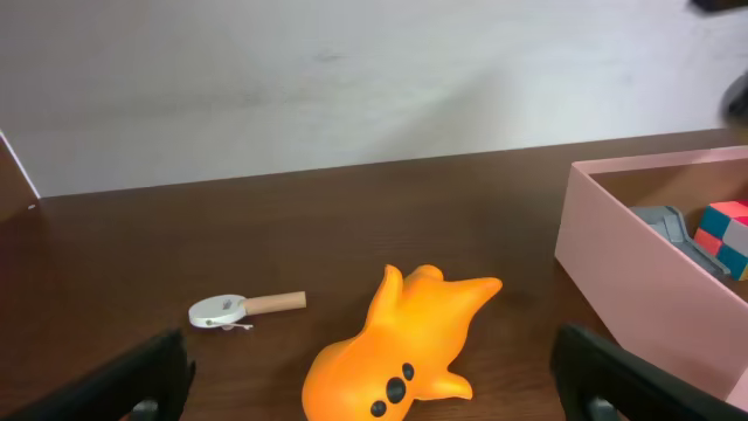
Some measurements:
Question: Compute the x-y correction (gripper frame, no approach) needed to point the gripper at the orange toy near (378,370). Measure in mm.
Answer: right by 2; down by 102

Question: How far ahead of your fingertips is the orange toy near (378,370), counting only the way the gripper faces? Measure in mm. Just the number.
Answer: 82

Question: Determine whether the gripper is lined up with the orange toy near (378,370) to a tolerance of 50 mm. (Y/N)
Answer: N

